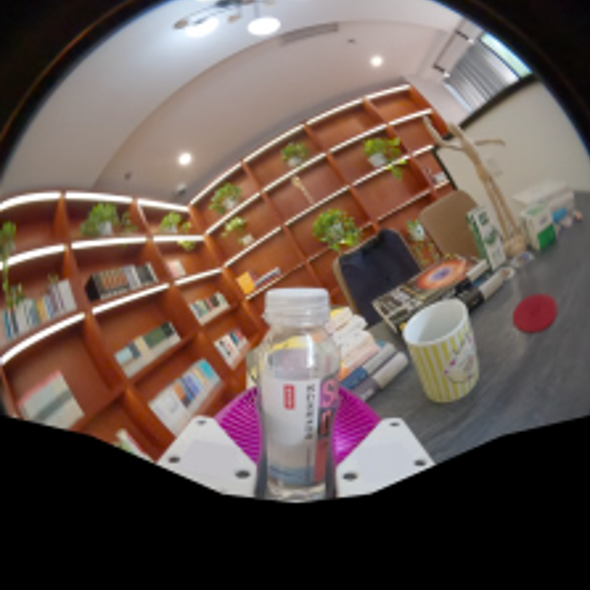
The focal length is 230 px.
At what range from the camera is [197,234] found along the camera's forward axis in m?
2.375

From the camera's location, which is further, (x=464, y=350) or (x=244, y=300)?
(x=244, y=300)

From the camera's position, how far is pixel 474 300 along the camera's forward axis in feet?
0.991

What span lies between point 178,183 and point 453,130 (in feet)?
8.540

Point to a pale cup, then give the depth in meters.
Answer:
(443, 347), 0.178 meters

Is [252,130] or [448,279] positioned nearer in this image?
[448,279]

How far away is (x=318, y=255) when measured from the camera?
2.321m

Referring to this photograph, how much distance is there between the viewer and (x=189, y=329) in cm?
169.0

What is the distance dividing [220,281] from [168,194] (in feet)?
4.037

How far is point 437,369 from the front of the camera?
0.622 ft

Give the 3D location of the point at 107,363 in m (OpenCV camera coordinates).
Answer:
(-0.984, 0.363, 0.854)

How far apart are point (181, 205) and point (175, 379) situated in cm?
193.0

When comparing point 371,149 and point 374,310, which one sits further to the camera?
point 371,149

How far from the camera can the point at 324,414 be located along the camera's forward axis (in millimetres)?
102

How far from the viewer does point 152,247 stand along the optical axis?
160.1cm

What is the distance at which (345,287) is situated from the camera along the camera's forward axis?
40.03 inches

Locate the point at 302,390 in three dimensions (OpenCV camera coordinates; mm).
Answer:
(4, 43, 99)

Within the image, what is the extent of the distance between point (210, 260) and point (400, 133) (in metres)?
2.692
